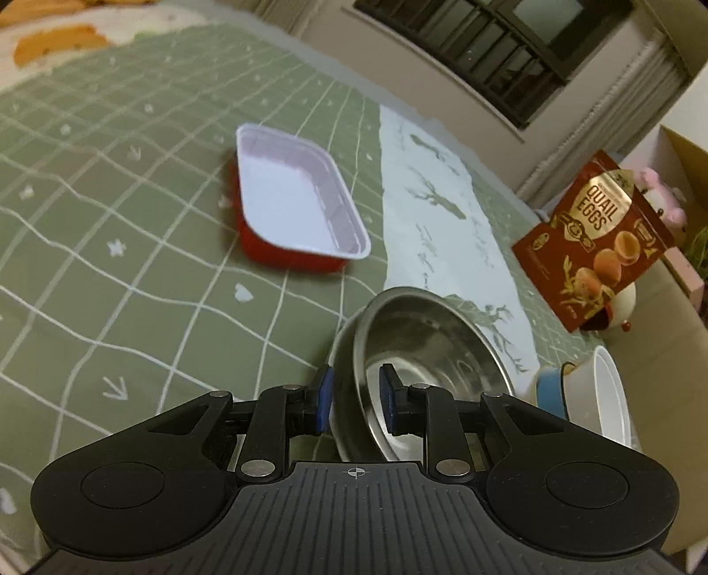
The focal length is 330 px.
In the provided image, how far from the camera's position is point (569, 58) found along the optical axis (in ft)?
4.703

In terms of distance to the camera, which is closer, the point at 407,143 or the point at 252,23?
the point at 407,143

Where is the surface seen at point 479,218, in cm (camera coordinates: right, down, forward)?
(27.5, -16.2, 68.0)

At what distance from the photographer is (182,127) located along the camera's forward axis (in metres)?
0.293

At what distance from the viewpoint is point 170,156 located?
25.8 centimetres

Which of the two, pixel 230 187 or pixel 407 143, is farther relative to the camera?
pixel 407 143

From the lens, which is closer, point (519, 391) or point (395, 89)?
point (519, 391)

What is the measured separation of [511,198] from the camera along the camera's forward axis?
1119 mm

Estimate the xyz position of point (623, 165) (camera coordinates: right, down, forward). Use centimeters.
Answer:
(127.4, -60.3, 109.2)

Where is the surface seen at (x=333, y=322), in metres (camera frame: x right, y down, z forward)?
(-0.016, 0.023, 0.257)

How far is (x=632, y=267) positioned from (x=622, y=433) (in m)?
0.478

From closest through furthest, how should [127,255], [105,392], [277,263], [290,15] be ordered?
[105,392] → [127,255] → [277,263] → [290,15]

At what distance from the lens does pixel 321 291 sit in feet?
0.881

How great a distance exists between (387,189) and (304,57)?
0.660 metres

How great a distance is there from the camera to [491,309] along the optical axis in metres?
0.435

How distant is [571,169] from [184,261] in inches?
91.53

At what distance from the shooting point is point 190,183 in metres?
0.255

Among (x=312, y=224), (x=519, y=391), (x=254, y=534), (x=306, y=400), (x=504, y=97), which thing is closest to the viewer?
(x=254, y=534)

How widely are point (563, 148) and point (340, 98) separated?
182.7 centimetres

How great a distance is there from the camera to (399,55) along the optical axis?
5.438 ft

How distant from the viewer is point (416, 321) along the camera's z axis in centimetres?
24.4

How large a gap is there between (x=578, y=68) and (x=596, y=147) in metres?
0.580

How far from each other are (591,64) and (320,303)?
98.28 inches
